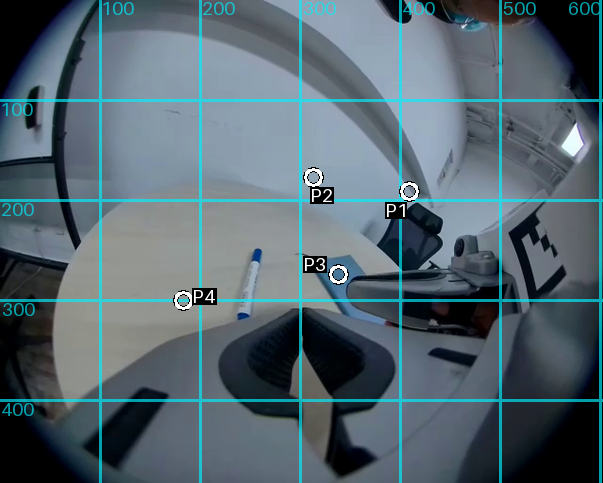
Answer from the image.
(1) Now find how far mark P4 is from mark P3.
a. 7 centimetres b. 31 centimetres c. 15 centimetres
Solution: b
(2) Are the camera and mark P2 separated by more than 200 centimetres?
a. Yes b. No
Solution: b
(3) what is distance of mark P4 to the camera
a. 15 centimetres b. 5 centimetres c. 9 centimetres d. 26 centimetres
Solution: a
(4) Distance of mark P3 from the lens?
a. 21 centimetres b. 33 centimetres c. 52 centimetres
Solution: b
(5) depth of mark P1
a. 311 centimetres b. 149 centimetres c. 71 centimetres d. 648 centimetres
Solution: b
